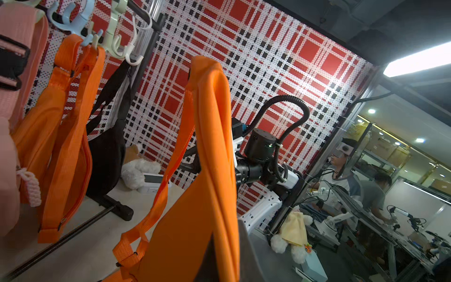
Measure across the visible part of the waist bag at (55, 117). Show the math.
Physical span: about 36.1 cm
Edge pixels: (41, 242), (65, 38)
Span in pixels = sqrt((65 - 41)^2 + (242 - 38)^2) = 205 px
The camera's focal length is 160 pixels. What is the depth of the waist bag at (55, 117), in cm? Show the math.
Depth = focal length * physical span / span in pixels = 160 * 36.1 / 205 = 28.2 cm
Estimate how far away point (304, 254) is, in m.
0.774
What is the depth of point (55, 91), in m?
0.309
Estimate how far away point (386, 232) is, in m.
0.599
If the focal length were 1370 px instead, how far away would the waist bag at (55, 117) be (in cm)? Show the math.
Depth = focal length * physical span / span in pixels = 1370 * 36.1 / 205 = 241.3 cm
